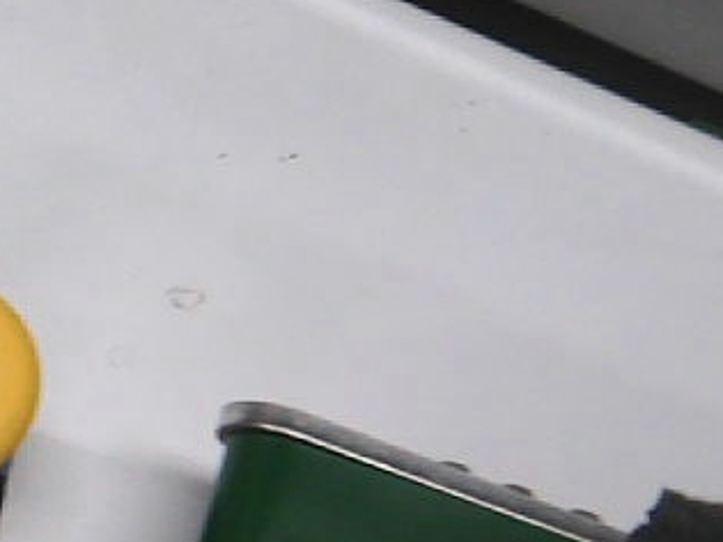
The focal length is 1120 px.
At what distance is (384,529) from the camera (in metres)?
0.202

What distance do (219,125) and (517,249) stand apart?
0.091 metres

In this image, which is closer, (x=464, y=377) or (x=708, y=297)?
(x=464, y=377)

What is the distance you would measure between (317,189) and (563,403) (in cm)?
8.8

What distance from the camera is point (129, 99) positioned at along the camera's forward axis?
0.976 ft

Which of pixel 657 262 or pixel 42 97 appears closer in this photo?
pixel 42 97

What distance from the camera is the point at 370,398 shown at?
28.9 cm

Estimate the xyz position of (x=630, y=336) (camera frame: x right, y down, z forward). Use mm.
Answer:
(75, 19, 325)

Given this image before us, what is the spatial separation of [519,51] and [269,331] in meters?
0.129

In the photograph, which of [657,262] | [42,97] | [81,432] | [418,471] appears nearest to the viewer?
[418,471]

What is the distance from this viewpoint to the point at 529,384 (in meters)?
0.307

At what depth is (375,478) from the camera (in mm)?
205

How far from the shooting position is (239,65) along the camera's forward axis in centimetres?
31.4

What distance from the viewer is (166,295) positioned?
0.280 metres

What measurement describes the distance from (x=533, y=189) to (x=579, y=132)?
28mm

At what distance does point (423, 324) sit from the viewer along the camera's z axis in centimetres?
30.3

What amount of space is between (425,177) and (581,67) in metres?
0.073

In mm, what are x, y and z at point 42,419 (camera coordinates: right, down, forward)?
(-75, 35, 257)

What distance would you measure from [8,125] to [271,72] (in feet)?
0.248

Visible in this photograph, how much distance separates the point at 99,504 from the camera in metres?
0.255

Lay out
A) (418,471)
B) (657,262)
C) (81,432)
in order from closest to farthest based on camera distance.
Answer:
(418,471)
(81,432)
(657,262)

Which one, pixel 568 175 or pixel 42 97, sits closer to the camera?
pixel 42 97

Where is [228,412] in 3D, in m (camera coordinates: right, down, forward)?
(-0.025, 0.027, 0.211)
